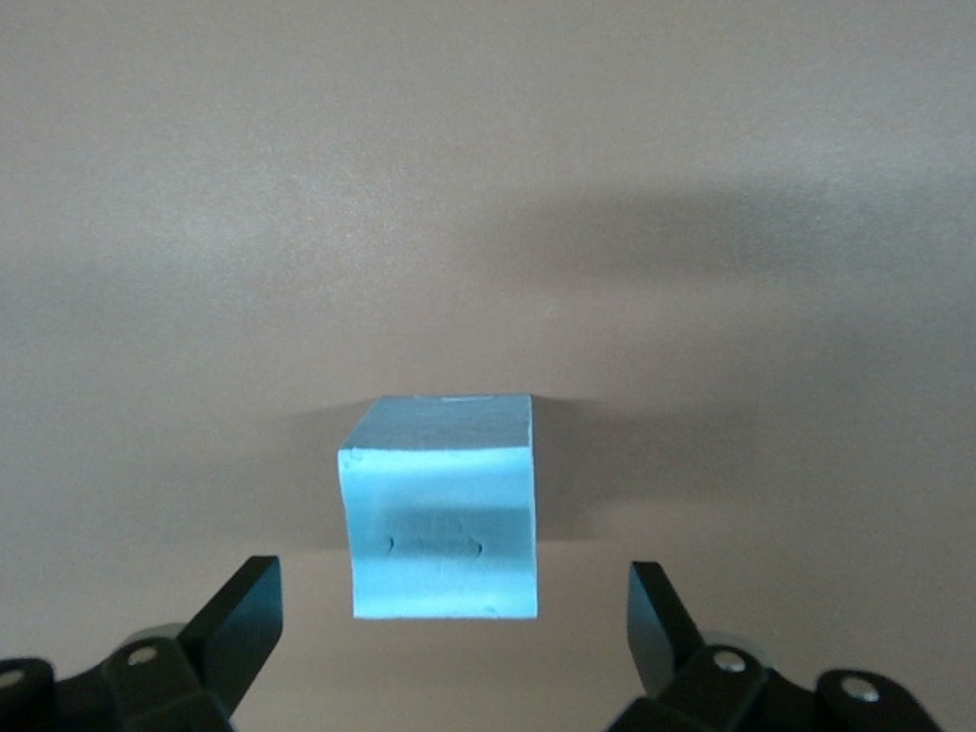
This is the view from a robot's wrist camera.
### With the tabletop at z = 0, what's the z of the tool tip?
7.4 centimetres

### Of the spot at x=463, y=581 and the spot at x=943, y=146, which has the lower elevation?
the spot at x=943, y=146

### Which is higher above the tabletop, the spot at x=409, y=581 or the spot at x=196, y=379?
the spot at x=409, y=581

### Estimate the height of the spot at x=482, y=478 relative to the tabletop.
5.5 centimetres

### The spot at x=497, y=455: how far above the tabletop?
5.5 centimetres

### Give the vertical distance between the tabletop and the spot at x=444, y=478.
5.5 centimetres

